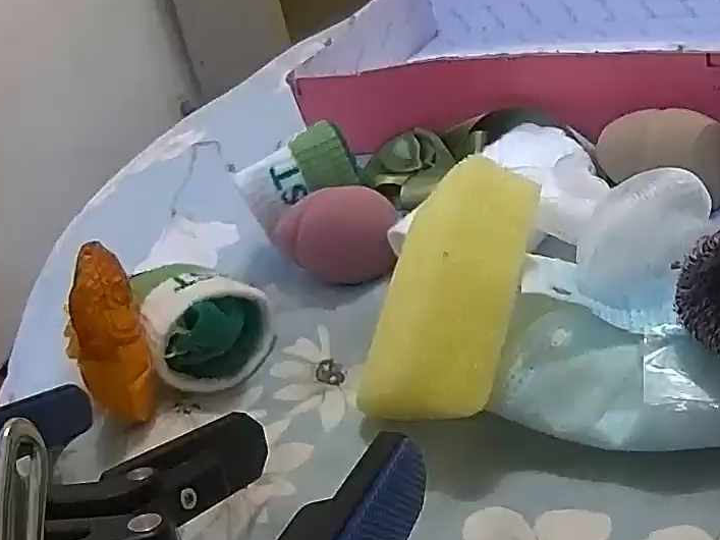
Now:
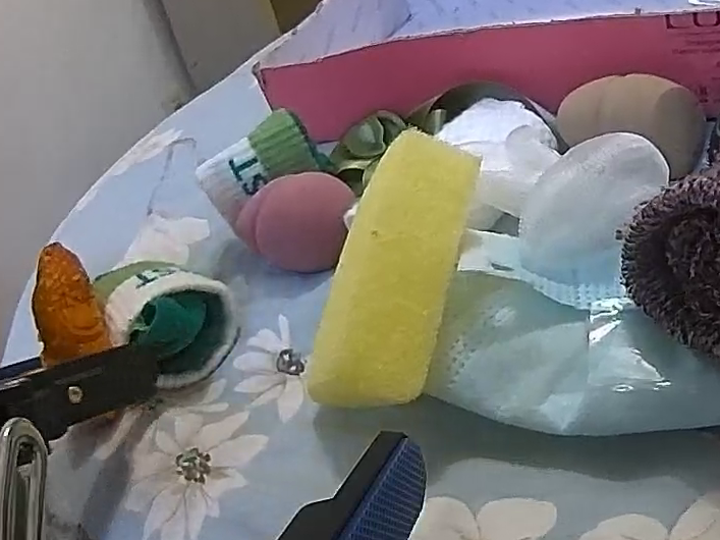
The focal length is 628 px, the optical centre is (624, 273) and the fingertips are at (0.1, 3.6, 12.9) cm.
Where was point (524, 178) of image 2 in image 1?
[574, 205]
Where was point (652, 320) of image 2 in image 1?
[702, 345]
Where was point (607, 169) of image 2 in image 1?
[661, 203]
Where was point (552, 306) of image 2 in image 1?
[607, 329]
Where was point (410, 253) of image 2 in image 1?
[477, 275]
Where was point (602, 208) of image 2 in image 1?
[655, 239]
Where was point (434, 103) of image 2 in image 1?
[474, 124]
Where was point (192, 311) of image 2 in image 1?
[232, 317]
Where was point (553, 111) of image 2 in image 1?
[593, 139]
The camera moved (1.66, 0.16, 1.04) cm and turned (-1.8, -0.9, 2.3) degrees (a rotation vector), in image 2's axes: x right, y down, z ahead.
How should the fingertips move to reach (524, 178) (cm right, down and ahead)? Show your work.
Match in image 1: (574, 205)
Lens distortion: small
Without the rotation = (574, 205) rotated by (1.8, 0.9, -2.3) degrees = (581, 187)
Shift in x = 581 − 524 = 57 px
Pixels from centre = 581 − 624 = -43 px
Depth = (focal length × move right − pixels from centre × move ahead) ÷ shift = (628 × 1.66 − (-43) × 1.04) ÷ 57 = (1042.48 − (-44.72)) ÷ 57 = 1087.2 ÷ 57 = 19.1 cm
Right of the camera = (x − centre x) × depth ÷ focal length = (524 − 624) × 19.1 ÷ 628 = -3.0 cm
Down from the camera = (y − centre y) × depth ÷ focal length = (178 − 273) × 19.1 ÷ 628 = -2.9 cm
Offset = (right, down, depth) − fingertips = (-3.0, -2.9, 19.1) − (0.1, 3.6, 12.9) = (-3.1, -6.5, 6.2) cm
Between the fingers? no
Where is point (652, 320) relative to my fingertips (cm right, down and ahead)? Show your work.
Match in image 1: (702, 345)
Lens distortion: small
Without the rotation = (702, 345) rotated by (1.8, 0.9, -2.3) degrees = (714, 322)
Shift in x = 714 − 652 = 62 px
Pixels from centre = 714 − 624 = 90 px
Depth = (focal length × move right − pixels from centre × move ahead) ÷ shift = (628 × 1.66 − 90 × 1.04) ÷ 62 = (1042.48 − 93.6) ÷ 62 = 948.88 ÷ 62 = 15.3 cm
Right of the camera = (x − centre x) × depth ÷ focal length = (652 − 624) × 15.3 ÷ 628 = 0.7 cm
Down from the camera = (y − centre y) × depth ÷ focal length = (320 − 273) × 15.3 ÷ 628 = 1.1 cm
Offset = (right, down, depth) − fingertips = (0.7, 1.1, 15.3) − (0.1, 3.6, 12.9) = (0.6, -2.5, 2.4) cm
Between the fingers? no
